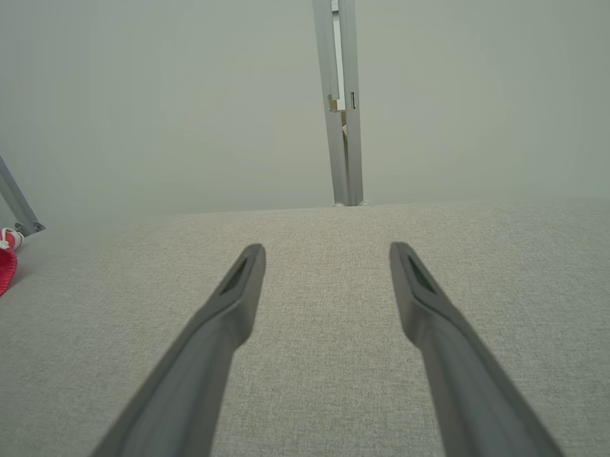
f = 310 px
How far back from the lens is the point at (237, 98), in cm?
72.7
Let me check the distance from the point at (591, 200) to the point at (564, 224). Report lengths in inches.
4.7
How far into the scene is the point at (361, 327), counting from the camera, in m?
0.266
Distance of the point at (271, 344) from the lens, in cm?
26.4
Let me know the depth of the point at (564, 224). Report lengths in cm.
36.7
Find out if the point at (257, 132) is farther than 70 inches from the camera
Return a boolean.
false
